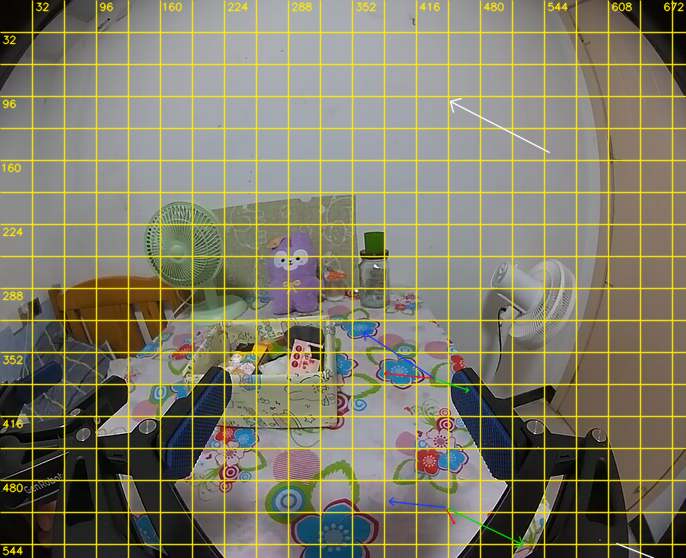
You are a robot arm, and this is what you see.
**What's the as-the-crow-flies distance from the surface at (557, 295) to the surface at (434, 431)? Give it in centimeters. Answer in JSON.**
{"estimate_cm": 55.7}

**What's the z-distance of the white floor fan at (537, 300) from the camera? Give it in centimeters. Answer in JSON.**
{"estimate_cm": 63.0}

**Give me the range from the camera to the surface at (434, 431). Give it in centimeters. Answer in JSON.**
{"estimate_cm": 29.4}

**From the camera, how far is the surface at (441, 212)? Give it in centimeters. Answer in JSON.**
{"estimate_cm": 75.6}

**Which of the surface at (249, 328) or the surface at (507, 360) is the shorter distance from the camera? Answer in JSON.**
{"estimate": "surface at (249, 328)"}

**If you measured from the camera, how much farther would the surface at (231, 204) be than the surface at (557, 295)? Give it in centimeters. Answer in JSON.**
{"estimate_cm": 17.4}

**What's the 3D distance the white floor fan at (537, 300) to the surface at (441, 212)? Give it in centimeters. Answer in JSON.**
{"estimate_cm": 39.9}

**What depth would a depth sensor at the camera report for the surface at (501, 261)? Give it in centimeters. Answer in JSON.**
{"estimate_cm": 80.8}

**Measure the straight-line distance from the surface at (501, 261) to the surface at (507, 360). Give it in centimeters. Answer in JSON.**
{"estimate_cm": 46.1}

